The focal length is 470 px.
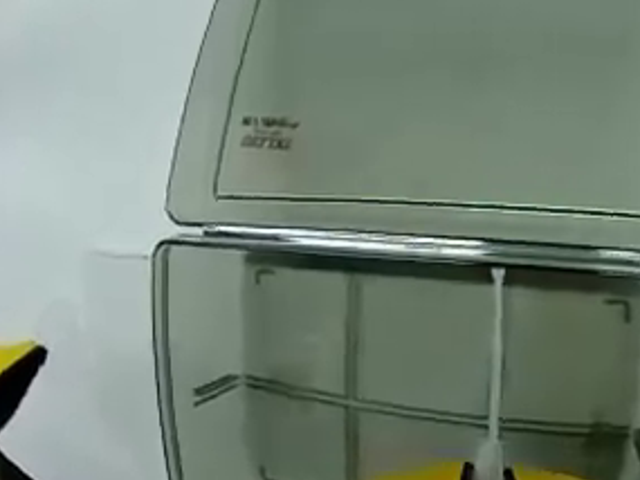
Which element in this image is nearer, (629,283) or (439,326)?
(629,283)

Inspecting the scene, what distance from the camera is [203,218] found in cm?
15.6

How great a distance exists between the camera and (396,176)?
14.6cm

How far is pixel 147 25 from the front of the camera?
0.231 metres

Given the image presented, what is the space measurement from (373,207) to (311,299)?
5.2 centimetres

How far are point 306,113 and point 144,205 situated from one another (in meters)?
0.106

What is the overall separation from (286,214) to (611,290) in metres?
0.109

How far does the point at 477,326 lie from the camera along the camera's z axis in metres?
0.151

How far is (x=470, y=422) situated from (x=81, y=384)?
8.78 inches

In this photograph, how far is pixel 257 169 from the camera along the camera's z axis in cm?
16.0

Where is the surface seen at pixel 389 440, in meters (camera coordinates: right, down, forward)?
(0.023, 0.075, 0.164)

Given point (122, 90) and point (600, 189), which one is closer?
point (600, 189)

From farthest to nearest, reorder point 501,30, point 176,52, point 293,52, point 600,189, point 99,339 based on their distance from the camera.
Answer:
point 99,339 > point 176,52 > point 293,52 > point 501,30 > point 600,189

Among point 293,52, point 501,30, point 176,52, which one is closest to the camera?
point 501,30

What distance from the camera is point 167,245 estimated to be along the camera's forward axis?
153mm

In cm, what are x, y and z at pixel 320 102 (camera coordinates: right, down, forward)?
(-0.2, -4.7, 15.9)

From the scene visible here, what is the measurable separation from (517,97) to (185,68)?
155 mm

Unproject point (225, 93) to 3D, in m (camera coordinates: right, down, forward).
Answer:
(-0.037, -0.053, 0.168)

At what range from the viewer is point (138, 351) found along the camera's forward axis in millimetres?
224

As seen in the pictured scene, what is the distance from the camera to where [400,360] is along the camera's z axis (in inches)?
6.40

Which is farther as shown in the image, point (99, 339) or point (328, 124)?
point (99, 339)

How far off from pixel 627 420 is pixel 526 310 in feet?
0.177

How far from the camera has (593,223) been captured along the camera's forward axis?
0.365 ft
